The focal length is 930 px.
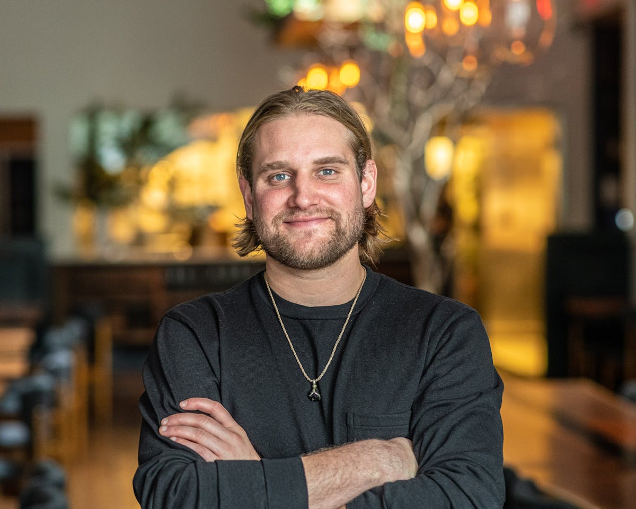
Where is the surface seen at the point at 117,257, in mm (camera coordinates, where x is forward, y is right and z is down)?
(9977, -2162, 31)

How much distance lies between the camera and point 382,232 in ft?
7.02

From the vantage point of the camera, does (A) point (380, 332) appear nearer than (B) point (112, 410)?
Yes

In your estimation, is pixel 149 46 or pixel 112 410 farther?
pixel 149 46

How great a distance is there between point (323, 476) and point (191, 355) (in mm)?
345

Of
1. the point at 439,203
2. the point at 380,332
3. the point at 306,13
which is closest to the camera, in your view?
the point at 380,332

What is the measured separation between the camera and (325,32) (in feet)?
21.1

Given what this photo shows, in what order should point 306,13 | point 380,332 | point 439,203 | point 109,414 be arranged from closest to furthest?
1. point 380,332
2. point 306,13
3. point 109,414
4. point 439,203

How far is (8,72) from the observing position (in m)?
10.7

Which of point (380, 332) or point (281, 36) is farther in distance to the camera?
point (281, 36)

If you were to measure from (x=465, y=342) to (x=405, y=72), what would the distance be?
13.1 feet

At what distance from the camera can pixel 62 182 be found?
10.7 m

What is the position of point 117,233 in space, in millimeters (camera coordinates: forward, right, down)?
(10773, -2335, -244)

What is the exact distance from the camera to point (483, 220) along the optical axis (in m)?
11.5

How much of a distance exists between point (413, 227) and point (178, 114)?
671 cm

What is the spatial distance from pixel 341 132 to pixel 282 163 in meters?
0.13

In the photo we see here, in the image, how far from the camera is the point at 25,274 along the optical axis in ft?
32.4

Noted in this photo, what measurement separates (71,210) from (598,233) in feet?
19.3

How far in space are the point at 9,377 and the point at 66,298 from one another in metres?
3.07

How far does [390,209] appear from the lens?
10234 mm

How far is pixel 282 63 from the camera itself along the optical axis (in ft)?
35.8

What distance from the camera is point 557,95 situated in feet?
32.9

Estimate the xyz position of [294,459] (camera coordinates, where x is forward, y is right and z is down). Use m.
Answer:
(1.53, -0.04, 0.34)
